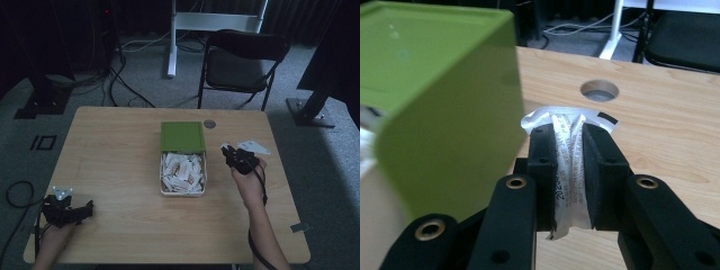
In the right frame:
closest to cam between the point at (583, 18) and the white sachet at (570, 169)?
the white sachet at (570, 169)
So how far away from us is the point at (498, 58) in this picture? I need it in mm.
173 mm
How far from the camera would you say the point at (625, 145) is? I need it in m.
0.252 m
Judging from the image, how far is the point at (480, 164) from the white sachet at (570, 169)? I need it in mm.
103 mm
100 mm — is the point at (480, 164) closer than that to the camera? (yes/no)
no
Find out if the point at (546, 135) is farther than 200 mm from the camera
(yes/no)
no
